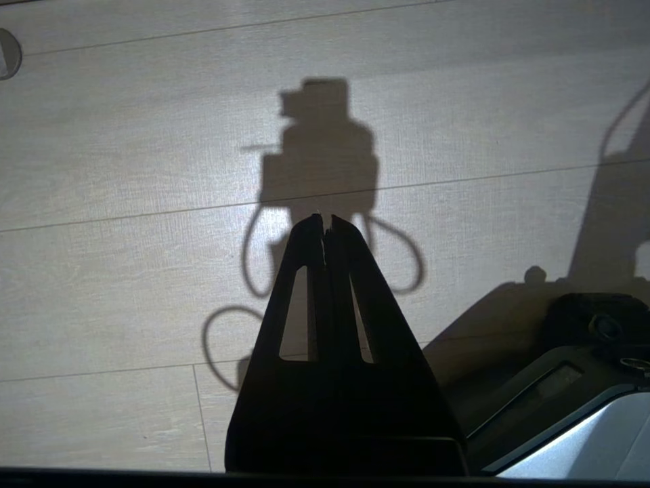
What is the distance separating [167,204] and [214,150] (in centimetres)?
8.6

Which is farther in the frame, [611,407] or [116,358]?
[116,358]

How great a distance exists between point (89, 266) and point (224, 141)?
23.0 cm

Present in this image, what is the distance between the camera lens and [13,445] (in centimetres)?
57.8

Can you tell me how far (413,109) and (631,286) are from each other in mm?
343

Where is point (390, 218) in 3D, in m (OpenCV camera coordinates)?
(0.077, -0.030, 0.537)

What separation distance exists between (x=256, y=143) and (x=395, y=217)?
0.185 m

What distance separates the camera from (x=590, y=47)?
515mm

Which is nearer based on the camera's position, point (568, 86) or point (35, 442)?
point (568, 86)

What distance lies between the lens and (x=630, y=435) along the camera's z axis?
0.328 meters

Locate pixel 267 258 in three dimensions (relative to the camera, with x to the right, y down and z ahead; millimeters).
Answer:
(-71, 18, 537)

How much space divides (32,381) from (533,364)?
601 mm

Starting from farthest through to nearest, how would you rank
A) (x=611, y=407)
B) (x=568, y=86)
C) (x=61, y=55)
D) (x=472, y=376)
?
(x=472, y=376) → (x=568, y=86) → (x=61, y=55) → (x=611, y=407)

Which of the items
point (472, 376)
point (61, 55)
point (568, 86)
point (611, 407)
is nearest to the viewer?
point (611, 407)

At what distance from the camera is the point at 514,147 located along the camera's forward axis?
531 mm

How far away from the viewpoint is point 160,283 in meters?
0.536

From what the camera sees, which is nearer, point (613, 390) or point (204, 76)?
point (613, 390)

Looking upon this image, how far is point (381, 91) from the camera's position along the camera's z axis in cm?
51.0

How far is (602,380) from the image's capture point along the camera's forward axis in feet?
1.103

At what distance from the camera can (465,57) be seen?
50.8 centimetres

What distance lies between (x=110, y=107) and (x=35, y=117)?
9.1 centimetres

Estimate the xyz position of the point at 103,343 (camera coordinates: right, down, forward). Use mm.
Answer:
(-287, 130, 549)

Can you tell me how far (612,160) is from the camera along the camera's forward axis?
0.540 metres
